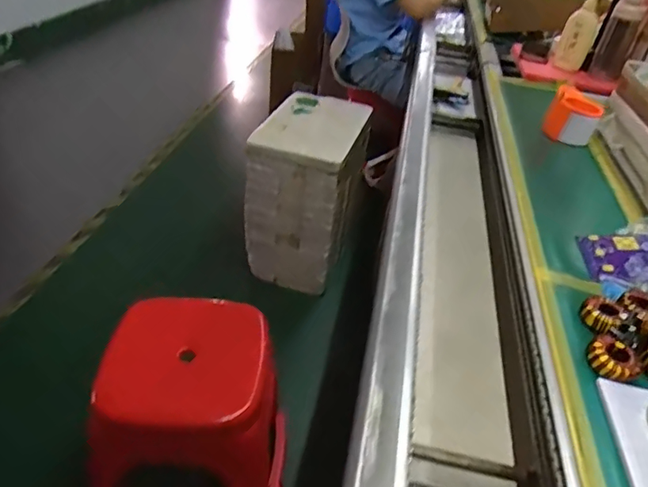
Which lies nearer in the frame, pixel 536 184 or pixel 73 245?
pixel 536 184

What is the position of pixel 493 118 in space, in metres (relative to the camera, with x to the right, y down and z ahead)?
(0.357, -0.262, 1.062)

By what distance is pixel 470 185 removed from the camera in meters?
1.275

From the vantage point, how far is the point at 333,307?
5.239ft

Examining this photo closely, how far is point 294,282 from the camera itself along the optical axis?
160.0cm

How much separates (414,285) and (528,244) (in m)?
0.200

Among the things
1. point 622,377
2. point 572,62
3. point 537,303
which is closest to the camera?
point 622,377

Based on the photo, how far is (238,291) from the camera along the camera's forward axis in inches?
65.70

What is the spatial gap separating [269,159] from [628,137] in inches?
33.77

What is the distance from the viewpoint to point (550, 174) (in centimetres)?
107.0

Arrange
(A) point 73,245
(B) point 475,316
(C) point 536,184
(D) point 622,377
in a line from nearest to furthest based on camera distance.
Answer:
(D) point 622,377
(B) point 475,316
(C) point 536,184
(A) point 73,245

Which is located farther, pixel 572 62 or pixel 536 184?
pixel 572 62

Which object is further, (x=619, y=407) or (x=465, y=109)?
(x=465, y=109)

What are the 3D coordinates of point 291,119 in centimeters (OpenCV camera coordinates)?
(-9.9, -37.5, 152.7)

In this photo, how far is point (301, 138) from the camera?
141.1 centimetres

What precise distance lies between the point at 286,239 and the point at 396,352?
3.399 ft

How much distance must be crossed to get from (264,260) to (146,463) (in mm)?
773

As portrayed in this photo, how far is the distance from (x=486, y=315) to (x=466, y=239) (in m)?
0.578

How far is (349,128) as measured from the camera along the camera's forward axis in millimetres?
1479

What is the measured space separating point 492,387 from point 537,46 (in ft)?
4.195

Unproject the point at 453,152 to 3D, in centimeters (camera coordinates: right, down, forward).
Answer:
(32.4, -22.7, 126.3)

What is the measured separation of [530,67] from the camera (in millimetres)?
1320

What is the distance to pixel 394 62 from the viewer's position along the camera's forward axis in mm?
1771
